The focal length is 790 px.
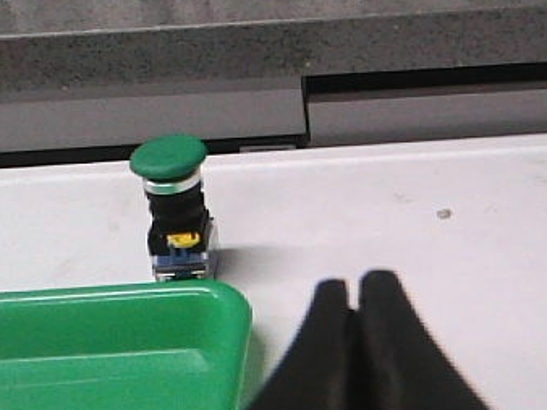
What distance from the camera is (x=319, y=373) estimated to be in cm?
8.8

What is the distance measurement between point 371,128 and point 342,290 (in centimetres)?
45.9

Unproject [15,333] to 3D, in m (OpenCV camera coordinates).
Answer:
(-0.122, 0.059, 0.404)

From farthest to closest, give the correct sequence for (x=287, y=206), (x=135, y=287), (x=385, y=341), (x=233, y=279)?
(x=287, y=206) → (x=233, y=279) → (x=135, y=287) → (x=385, y=341)

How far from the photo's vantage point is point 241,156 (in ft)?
1.838

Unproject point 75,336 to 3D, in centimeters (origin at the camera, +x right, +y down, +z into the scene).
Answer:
(-9.3, 6.1, 40.2)

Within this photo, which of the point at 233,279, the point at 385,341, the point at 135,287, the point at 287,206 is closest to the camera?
the point at 385,341

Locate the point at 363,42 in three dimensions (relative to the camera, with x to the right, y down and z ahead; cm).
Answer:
(5.8, -10.5, 50.8)

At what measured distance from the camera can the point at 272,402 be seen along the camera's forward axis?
0.272ft

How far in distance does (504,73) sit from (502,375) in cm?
25.0

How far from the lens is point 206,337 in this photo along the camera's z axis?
0.394 metres

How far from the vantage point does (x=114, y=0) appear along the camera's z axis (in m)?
0.573

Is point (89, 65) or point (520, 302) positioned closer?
point (520, 302)

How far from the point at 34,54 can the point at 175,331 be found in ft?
0.758

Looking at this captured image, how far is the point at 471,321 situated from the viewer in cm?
39.3

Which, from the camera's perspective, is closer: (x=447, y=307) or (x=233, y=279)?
(x=447, y=307)

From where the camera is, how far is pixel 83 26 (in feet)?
1.729

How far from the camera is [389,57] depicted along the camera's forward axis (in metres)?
0.511

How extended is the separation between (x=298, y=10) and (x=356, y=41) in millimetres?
46

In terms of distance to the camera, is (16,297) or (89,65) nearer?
(16,297)

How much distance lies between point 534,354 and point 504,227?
10.2 centimetres

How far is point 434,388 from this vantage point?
0.083 m

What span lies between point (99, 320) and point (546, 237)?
242 mm
